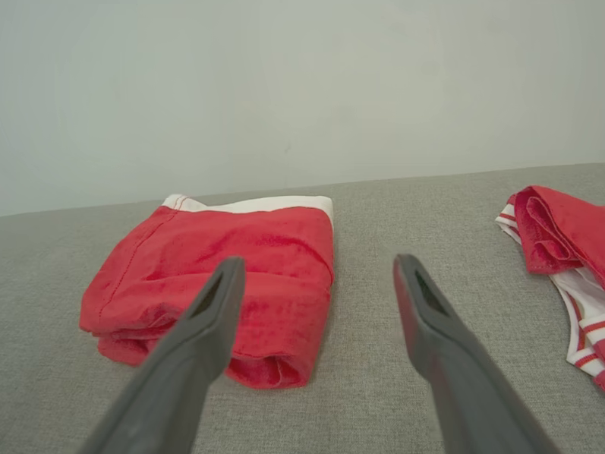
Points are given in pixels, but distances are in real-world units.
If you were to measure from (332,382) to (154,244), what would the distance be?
0.518 ft

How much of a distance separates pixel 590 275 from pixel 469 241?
3.65 inches

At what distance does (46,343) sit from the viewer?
29.0cm

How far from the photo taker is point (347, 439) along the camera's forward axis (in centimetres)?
19.3

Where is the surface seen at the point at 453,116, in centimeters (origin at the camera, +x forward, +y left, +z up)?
(56.4, -23.5, 17.2)

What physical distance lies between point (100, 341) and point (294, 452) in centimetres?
14.9

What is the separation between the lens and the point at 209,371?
0.267 feet

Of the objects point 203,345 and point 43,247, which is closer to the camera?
point 203,345

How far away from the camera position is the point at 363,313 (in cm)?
25.8

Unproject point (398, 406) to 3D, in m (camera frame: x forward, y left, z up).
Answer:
(0.200, -0.053, -0.099)

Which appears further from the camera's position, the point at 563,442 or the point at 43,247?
the point at 43,247

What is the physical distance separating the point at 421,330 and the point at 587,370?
0.177 m

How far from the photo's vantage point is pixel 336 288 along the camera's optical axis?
282 millimetres

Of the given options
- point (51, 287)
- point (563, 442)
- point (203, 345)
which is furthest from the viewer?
point (51, 287)

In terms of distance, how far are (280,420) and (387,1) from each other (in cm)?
52.6

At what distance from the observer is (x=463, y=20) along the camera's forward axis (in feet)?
1.627

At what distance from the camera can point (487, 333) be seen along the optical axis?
22.5cm

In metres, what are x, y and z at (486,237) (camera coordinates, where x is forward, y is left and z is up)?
(0.305, -0.155, -0.009)

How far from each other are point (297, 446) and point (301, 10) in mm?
535

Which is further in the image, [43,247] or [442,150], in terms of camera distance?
[442,150]

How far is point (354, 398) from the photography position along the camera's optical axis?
0.687ft

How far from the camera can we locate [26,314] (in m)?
0.324

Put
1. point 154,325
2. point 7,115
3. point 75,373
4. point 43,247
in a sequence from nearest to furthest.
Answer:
1. point 154,325
2. point 75,373
3. point 43,247
4. point 7,115
